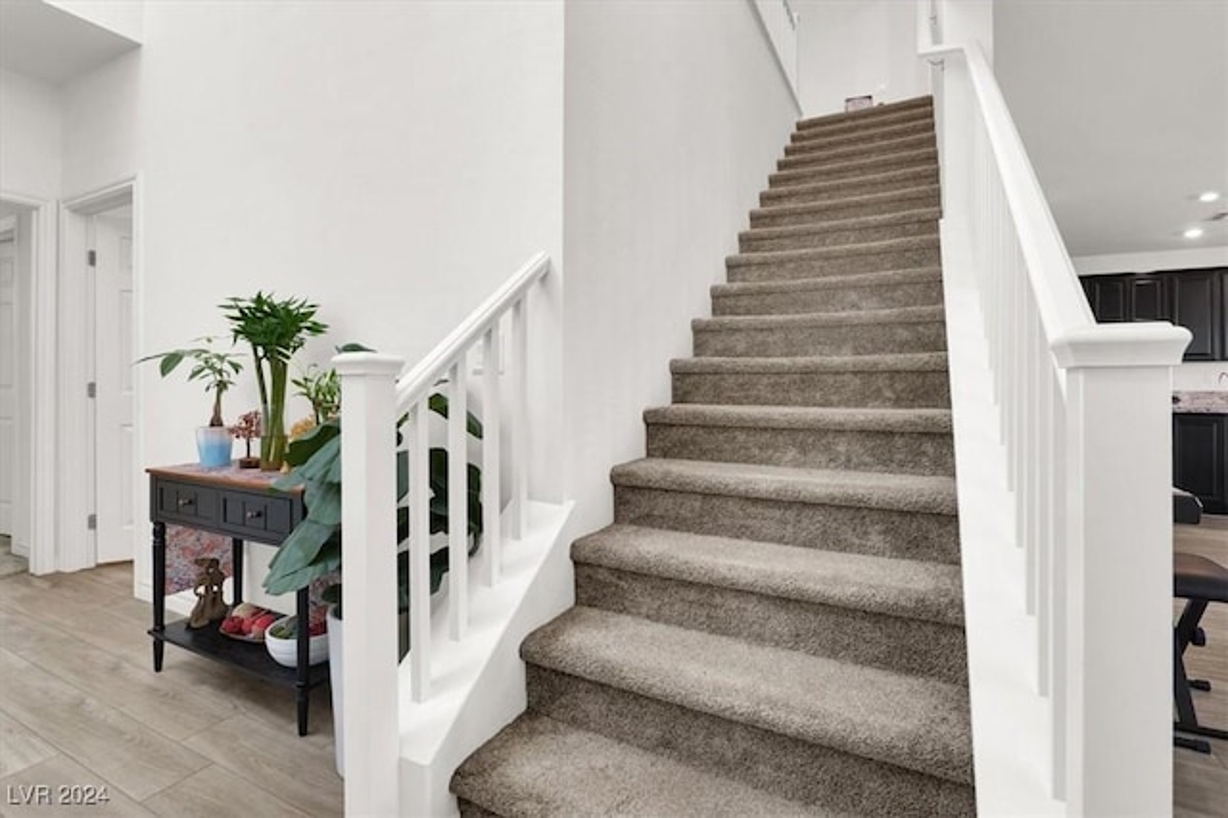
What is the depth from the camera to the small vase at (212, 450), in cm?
253.9
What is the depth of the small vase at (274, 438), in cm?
241.2
